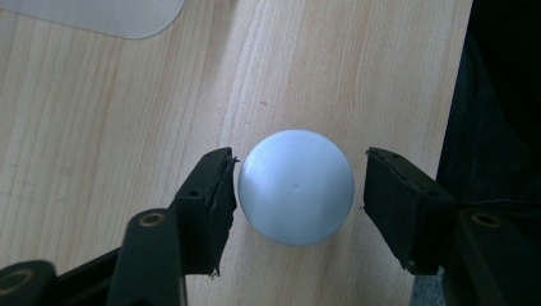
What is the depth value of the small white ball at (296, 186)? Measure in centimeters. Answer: 9.6cm
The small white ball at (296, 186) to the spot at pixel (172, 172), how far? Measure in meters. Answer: 0.084m
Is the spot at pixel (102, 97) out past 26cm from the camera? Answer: no
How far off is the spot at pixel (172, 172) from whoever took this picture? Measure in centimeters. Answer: 15.2cm
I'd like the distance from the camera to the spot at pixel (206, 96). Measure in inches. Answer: 6.0in
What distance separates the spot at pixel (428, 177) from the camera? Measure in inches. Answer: 3.1in
